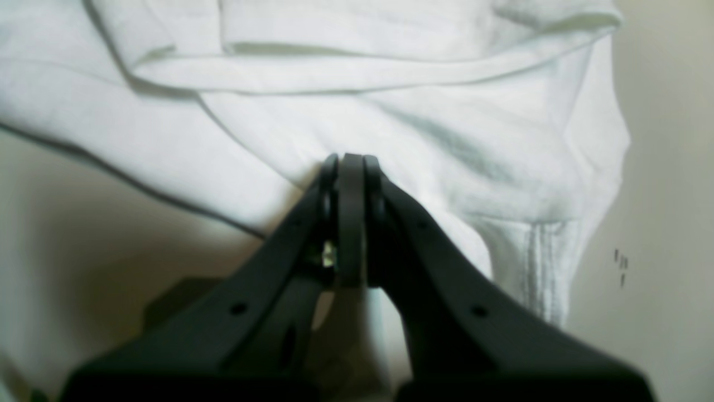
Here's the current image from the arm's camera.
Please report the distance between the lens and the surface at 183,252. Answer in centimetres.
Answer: 10.6 centimeters
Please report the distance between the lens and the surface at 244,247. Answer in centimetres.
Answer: 10.7 centimeters
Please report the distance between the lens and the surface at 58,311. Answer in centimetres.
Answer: 10.0 centimeters
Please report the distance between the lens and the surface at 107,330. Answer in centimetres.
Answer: 10.4 centimeters
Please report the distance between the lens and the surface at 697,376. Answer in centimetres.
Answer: 16.4 centimeters
